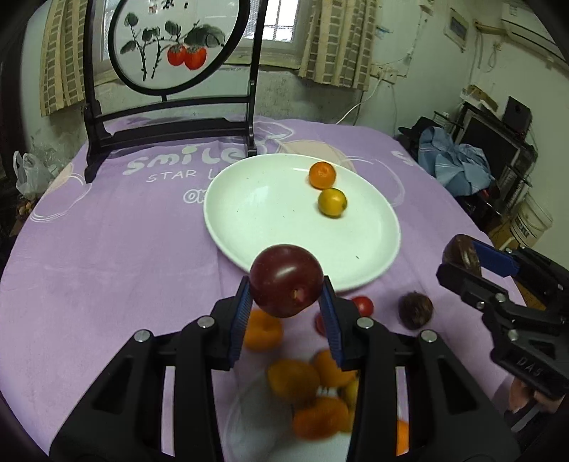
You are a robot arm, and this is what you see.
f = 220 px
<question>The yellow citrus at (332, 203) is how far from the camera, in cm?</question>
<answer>28.0</answer>
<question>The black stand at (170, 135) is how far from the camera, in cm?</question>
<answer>36.6</answer>
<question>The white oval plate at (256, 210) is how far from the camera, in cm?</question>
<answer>28.9</answer>
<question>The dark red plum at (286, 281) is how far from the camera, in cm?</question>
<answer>9.6</answer>
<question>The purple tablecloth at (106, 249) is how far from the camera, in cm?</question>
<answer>20.4</answer>
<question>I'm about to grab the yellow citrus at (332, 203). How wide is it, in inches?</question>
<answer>1.6</answer>
